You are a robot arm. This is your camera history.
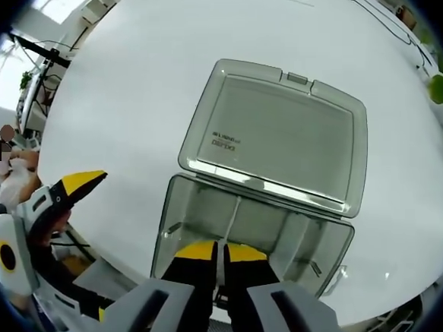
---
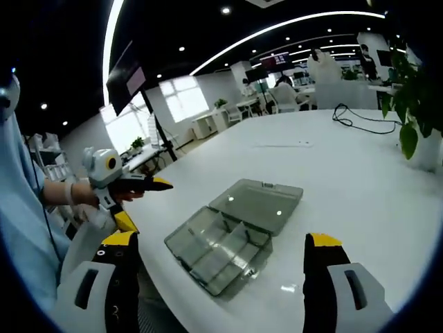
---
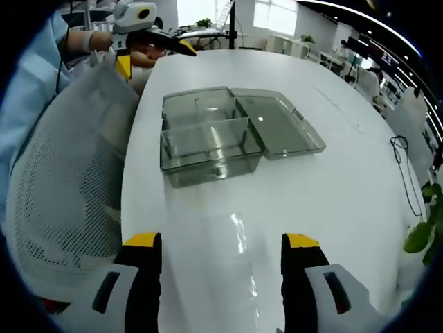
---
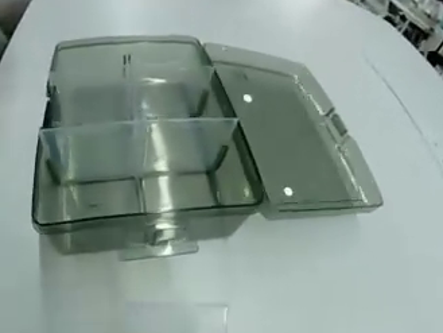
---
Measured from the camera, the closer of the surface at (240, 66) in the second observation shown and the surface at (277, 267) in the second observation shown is the surface at (277, 267) in the second observation shown.
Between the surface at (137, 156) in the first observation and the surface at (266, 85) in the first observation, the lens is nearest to the surface at (266, 85) in the first observation.
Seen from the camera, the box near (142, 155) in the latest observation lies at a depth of 17 cm.
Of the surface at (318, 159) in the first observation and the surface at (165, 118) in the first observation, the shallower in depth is the surface at (318, 159) in the first observation.
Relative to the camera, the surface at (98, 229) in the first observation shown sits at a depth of 19 cm.
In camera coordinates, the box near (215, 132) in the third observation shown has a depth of 18 cm.
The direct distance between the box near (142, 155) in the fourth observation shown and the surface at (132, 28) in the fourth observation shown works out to 22 cm.
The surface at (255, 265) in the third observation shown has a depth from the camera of 13 cm.
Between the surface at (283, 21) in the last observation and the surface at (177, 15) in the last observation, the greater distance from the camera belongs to the surface at (283, 21) in the last observation.
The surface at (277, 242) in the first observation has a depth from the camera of 14 cm.
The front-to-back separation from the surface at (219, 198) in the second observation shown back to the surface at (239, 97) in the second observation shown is 566 cm.
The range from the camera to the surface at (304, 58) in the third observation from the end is 369 cm.
